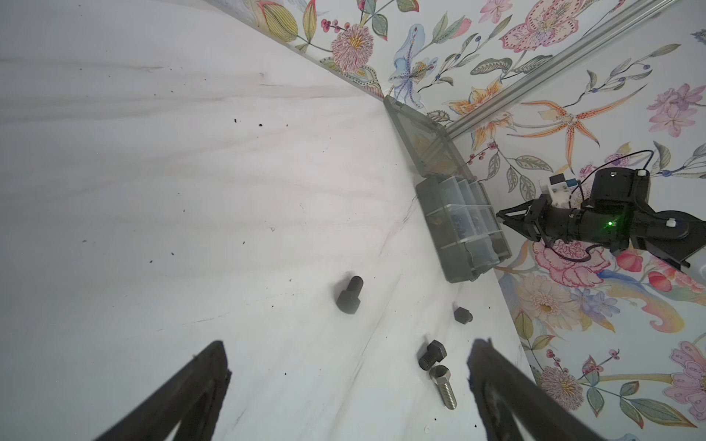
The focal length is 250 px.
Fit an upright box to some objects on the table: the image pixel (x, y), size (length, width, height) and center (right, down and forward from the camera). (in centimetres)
black bolt: [348, 301]; [3.8, 2.3, 2.3]; [-0.5, 7.6, 28.3] cm

